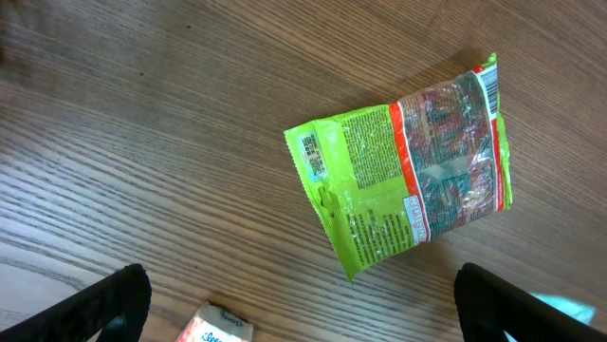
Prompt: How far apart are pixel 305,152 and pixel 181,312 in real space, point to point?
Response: 17.8 centimeters or so.

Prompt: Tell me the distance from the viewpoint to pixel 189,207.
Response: About 24.4 centimeters.

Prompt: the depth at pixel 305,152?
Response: The depth is 23.7 centimeters.

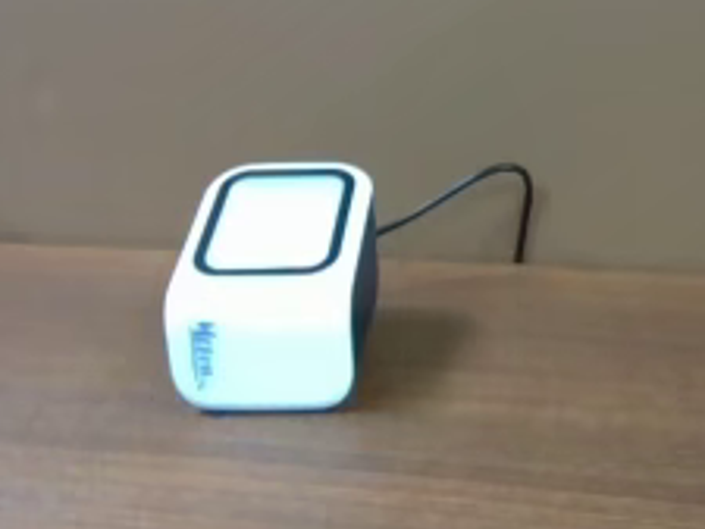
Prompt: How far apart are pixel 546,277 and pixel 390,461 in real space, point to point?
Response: 20.9 centimeters or so.

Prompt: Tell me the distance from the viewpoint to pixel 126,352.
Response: About 59.0 centimeters.

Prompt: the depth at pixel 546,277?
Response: The depth is 62.1 centimeters.

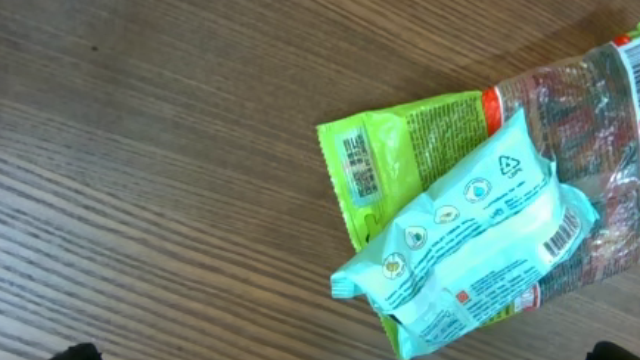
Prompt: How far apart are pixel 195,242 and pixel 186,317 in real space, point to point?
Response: 4.3 centimeters or so.

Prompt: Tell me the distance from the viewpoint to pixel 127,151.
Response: About 23.3 centimeters.

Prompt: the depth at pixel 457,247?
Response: The depth is 22.7 centimeters.

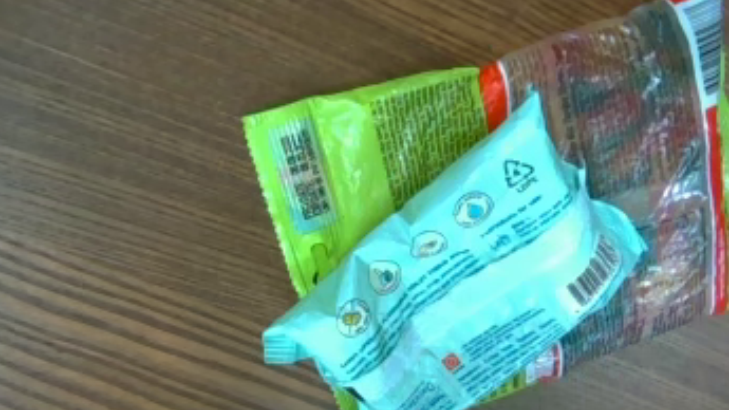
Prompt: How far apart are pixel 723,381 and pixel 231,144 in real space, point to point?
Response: 24.8 centimeters or so.

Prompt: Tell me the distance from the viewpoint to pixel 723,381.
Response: About 32.6 centimeters.

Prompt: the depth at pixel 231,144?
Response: The depth is 23.7 centimeters.

